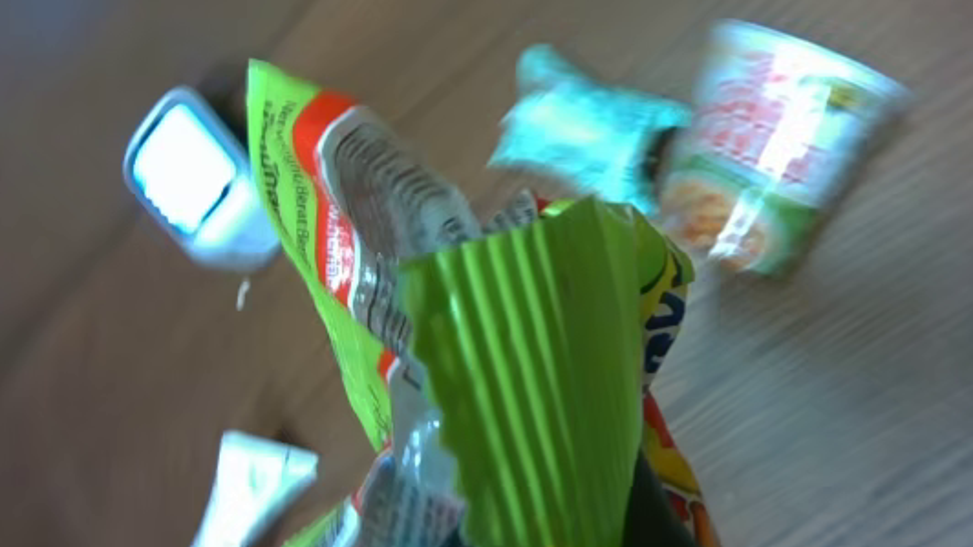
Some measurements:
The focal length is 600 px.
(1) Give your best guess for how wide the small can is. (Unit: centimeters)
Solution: 8.0
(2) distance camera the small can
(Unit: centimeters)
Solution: 26.8
